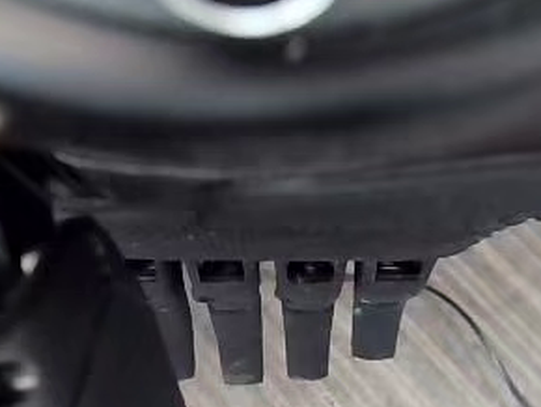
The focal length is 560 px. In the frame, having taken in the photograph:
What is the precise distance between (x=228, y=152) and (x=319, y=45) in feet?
0.040

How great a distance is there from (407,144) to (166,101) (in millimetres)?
22

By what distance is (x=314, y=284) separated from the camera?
5.27 inches

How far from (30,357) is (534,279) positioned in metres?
0.625

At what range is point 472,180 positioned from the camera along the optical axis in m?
0.062

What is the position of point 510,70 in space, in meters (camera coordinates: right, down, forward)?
(0.021, -0.011, 0.052)

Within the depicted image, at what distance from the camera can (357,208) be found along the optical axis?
0.066 meters

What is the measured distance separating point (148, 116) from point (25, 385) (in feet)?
0.079

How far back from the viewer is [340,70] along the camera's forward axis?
0.050 meters

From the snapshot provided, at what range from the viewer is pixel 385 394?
0.588 meters

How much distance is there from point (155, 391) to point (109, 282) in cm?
1.2

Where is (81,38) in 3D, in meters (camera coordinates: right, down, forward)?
(-0.015, -0.012, 0.047)

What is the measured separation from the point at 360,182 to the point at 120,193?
2.5cm

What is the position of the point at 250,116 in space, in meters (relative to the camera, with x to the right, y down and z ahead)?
(-0.002, -0.007, 0.051)

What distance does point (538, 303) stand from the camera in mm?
581

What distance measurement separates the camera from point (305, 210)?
0.215 feet

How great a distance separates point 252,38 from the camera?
48 mm

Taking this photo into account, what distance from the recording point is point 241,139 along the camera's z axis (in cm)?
5.2
